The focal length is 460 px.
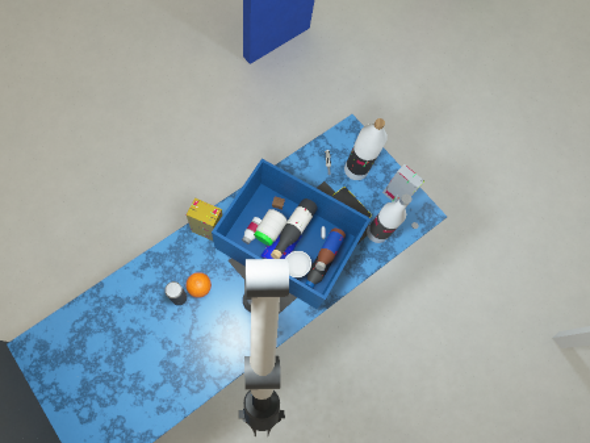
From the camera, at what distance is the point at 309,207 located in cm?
149.7

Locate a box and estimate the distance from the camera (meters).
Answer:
[402, 184], 1.562 meters

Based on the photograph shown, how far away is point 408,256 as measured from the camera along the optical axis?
2601 mm

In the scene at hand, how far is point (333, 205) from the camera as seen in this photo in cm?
149.9

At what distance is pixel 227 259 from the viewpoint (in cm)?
154.5

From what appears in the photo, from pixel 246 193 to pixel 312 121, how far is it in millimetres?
1447

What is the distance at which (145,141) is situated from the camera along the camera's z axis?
268.3 centimetres

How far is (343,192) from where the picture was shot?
166.3cm

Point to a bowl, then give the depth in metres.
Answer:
[298, 264], 1.509 metres

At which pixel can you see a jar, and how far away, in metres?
(270,228), 1.407 metres

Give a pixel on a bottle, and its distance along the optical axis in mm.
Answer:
(365, 150), 1501 mm

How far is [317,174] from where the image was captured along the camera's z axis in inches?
66.55

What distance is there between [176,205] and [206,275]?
3.891ft

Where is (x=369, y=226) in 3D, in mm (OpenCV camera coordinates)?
(253, 18, 1592)

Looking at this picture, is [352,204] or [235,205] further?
[352,204]

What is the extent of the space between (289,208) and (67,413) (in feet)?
3.19

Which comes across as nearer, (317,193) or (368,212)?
(317,193)

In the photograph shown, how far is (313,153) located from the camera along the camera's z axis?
1.72 meters

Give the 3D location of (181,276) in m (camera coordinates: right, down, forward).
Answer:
(-0.379, 0.185, 1.507)

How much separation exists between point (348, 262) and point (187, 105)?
67.07 inches
